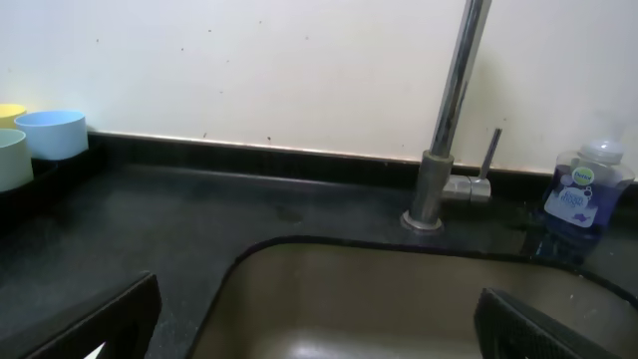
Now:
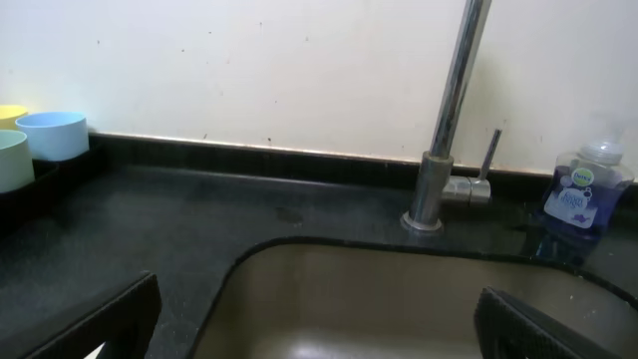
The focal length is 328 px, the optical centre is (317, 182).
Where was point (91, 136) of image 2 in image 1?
[90, 135]
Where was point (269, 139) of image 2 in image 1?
[269, 138]
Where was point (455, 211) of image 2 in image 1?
[455, 211]
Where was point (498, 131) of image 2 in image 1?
[499, 130]
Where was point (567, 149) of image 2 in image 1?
[568, 148]
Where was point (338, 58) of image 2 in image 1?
[338, 57]
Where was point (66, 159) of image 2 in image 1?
[65, 158]
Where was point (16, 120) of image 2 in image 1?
[15, 118]
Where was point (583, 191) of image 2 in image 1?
[584, 191]
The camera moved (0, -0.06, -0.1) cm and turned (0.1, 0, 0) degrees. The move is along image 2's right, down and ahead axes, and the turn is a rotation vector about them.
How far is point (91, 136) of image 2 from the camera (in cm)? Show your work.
Match in image 1: (90, 135)
Lens distortion: small
With the camera's turn undone = (90, 135) rotated by (-0.1, 0, 0) degrees = (90, 136)
Parallax in x = 90 - 91 = -1 px, too small to triangulate
Depth by eye ~ 49.1 cm
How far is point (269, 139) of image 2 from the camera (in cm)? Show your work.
Match in image 1: (269, 138)
Lens distortion: small
With the camera's turn undone = (269, 138) rotated by (-0.1, 0, 0) degrees = (269, 139)
Parallax in x = 269 - 269 = 0 px, too small to triangulate
Depth by eye ~ 49.7 cm
